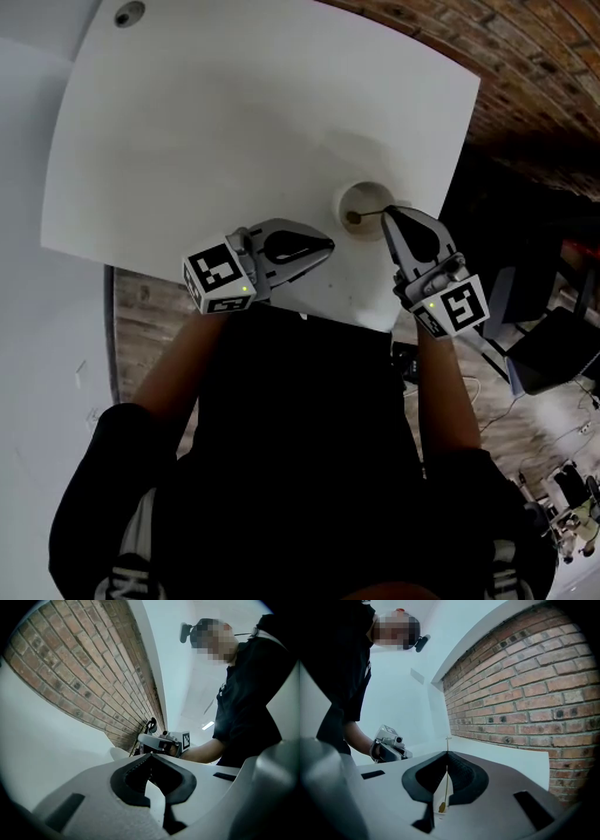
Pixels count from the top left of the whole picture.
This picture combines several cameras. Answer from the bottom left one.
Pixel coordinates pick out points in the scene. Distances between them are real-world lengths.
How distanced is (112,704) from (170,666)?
2.275ft

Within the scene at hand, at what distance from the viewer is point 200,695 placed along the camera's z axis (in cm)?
229.9

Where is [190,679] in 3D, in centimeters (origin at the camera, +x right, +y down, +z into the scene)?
(127.7, -127.5, 191.9)

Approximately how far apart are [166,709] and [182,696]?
1.041 meters

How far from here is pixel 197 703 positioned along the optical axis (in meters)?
2.657

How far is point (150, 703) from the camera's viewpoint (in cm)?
91.9

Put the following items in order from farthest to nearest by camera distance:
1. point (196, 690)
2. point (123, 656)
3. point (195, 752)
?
point (196, 690) → point (123, 656) → point (195, 752)

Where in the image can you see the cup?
[120, 752]

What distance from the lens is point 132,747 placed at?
3.356 ft

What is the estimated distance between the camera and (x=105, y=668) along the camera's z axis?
33.4cm

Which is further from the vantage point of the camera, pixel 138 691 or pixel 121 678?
pixel 138 691

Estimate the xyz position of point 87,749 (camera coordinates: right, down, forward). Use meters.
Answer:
(-0.267, 0.125, 0.228)

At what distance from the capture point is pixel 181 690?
1528 millimetres

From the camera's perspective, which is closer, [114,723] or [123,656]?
[123,656]

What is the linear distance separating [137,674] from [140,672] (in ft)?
0.124

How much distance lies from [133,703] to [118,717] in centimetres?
19.9

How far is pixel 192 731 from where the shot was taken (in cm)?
421.7

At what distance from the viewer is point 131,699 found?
2.036 ft
